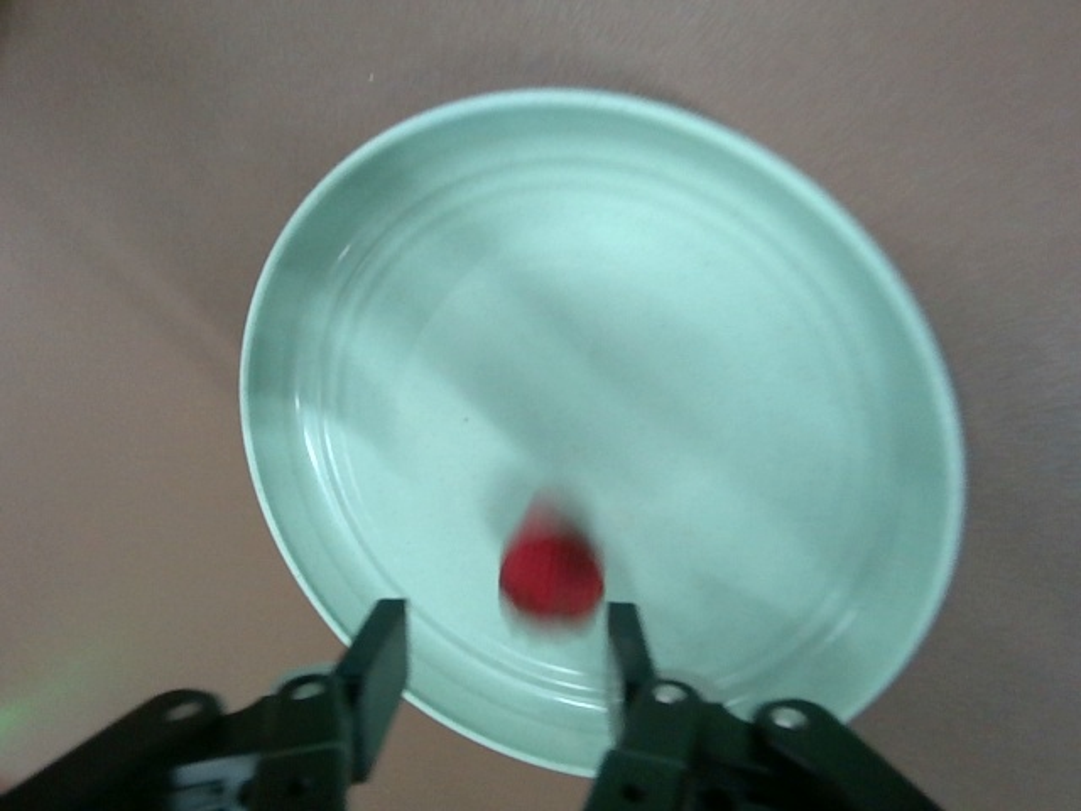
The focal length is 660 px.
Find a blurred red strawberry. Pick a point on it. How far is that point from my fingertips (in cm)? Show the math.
Where the fingertips would meet: pixel (504, 660), depth ≈ 16.4 cm
Blurred red strawberry: pixel (553, 573), depth ≈ 19.6 cm
Forward = object depth − fingertip depth = 19.6 − 16.4 = 3.2 cm
Right of the fingertips ≈ 1.3 cm
Down from the fingertips ≈ -1.4 cm
Total distance = √(forward² + right² + down²) = √(3.2² + 1.3² + (-1.4)²) = 3.7 cm
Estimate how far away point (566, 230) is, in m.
0.174
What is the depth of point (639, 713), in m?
0.111
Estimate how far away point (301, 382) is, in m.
0.207
